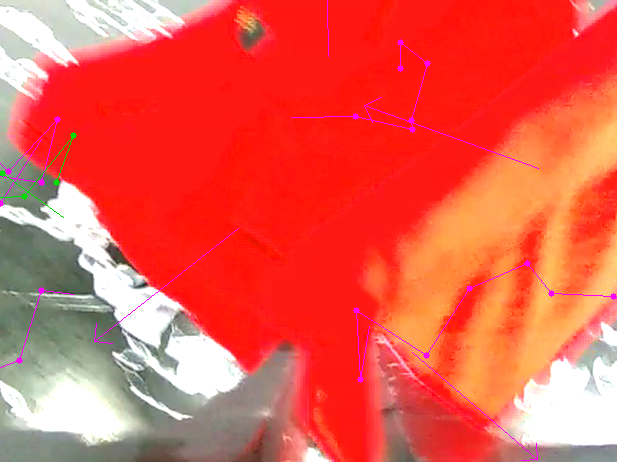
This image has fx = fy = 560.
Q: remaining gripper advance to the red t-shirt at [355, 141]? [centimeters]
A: 11.8 cm
